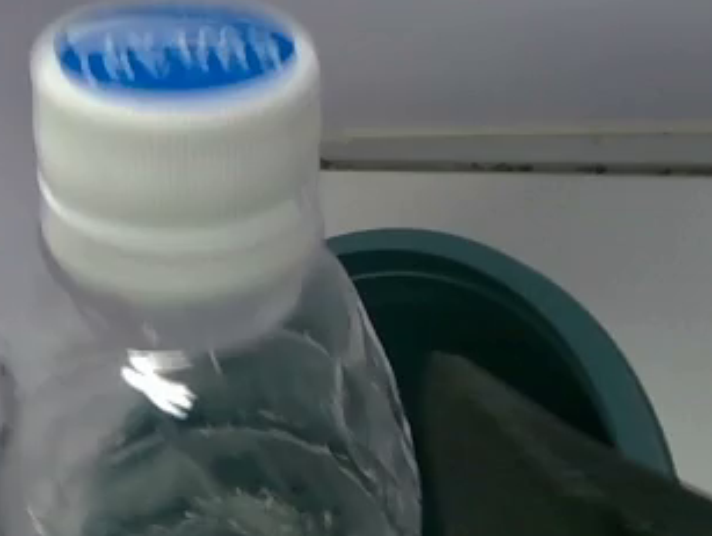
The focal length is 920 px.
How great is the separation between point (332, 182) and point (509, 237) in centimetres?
17.4

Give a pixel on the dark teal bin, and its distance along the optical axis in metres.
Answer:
[541, 314], 0.294 metres

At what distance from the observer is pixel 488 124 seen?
0.662 m

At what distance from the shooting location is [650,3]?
490 mm

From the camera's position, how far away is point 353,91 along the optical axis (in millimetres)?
679

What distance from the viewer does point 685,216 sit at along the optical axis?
0.567m

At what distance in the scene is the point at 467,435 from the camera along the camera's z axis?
12.6cm

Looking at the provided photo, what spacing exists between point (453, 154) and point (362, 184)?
0.078 meters

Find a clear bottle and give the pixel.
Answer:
[205, 486]

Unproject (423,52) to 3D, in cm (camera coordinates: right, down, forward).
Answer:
(4.2, -14.0, 60.4)

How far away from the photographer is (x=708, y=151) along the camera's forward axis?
1.898ft

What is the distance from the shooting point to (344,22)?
60.0cm

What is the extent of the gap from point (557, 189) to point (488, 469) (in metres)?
0.527

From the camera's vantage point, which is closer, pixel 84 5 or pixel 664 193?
pixel 664 193

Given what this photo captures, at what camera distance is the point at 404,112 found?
0.685 meters

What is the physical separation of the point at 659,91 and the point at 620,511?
1.686 feet

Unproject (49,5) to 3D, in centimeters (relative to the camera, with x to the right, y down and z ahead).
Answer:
(-21.3, -18.3, 61.5)
